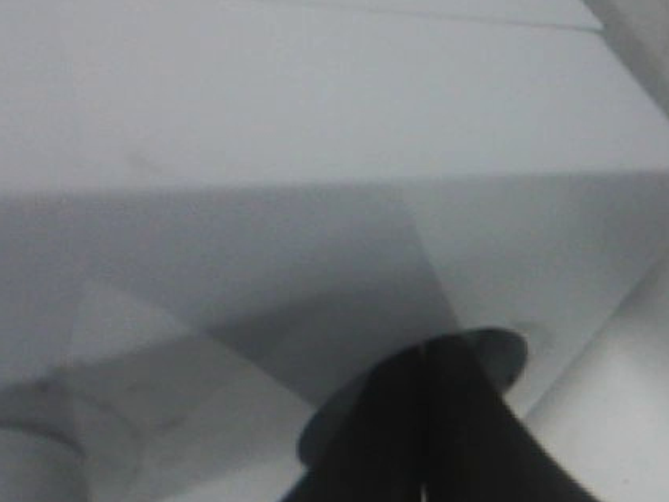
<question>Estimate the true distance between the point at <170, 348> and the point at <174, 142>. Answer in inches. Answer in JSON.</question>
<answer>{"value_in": 0.9}</answer>
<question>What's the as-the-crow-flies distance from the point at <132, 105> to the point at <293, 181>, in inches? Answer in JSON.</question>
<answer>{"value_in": 0.6}</answer>
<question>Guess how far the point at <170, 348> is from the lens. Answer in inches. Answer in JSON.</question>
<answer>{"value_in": 3.2}</answer>
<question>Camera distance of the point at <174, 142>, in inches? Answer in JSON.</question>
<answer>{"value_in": 2.8}</answer>
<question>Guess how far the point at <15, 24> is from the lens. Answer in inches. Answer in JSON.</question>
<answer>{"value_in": 2.9}</answer>
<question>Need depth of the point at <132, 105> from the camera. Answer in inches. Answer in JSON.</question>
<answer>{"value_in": 2.8}</answer>
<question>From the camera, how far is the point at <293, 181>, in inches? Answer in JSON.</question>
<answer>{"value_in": 2.9}</answer>
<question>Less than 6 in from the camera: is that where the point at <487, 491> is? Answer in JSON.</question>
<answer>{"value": true}</answer>
